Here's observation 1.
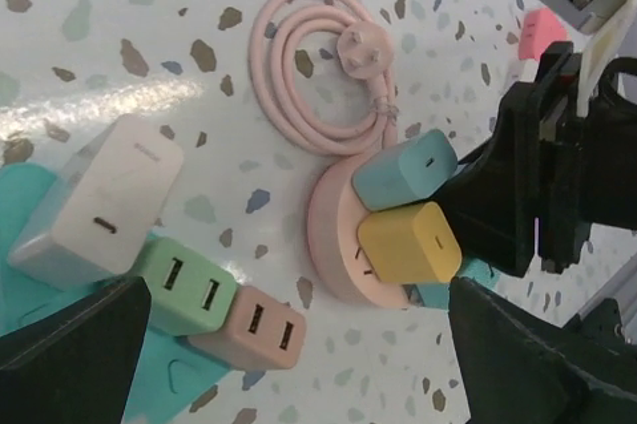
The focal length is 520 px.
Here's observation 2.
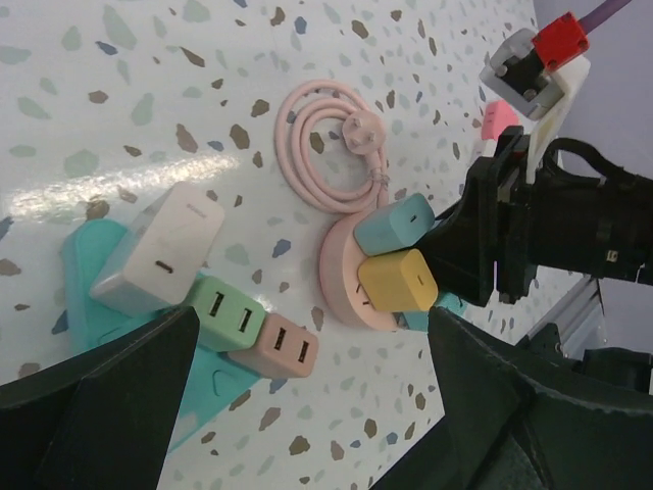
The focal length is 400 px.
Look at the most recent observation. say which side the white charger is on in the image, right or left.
left

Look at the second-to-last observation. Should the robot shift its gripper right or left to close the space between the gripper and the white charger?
left

